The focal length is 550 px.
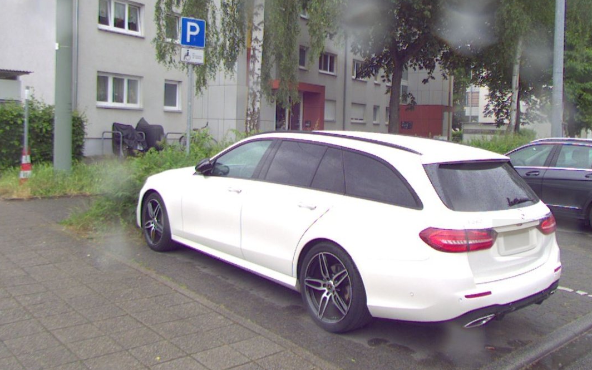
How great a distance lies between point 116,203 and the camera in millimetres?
7346

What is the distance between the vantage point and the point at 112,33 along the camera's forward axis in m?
19.4

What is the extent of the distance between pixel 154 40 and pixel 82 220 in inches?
228

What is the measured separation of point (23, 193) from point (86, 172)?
59.5 inches

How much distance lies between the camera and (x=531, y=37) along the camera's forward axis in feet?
76.0

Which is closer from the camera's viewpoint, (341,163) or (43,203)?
(341,163)

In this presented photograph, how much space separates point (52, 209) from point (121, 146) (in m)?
10.2

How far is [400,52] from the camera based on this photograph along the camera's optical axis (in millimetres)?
24758

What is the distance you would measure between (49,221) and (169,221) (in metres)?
2.33

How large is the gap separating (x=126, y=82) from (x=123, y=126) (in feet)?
6.59

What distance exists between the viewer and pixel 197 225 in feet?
19.0

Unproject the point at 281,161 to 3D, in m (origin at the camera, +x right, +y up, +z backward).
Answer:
(-0.13, 0.21, -4.95)

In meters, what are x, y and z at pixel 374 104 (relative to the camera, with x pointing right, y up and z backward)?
(5.23, 5.20, -36.75)

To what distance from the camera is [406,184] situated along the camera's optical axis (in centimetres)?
396

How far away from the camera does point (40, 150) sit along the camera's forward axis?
13122mm

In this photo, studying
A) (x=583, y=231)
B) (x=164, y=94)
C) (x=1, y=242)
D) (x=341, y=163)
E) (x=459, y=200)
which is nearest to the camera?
(x=459, y=200)

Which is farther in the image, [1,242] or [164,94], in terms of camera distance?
[164,94]

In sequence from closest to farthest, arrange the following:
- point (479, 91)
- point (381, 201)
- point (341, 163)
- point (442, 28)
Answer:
point (381, 201) → point (341, 163) → point (442, 28) → point (479, 91)

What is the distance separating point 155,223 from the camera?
6.53 meters

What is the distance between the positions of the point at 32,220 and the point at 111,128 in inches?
500

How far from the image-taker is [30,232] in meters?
6.89

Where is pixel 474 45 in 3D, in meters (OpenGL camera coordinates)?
(7.94, 5.99, -24.24)

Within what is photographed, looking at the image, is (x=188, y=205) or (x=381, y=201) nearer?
(x=381, y=201)
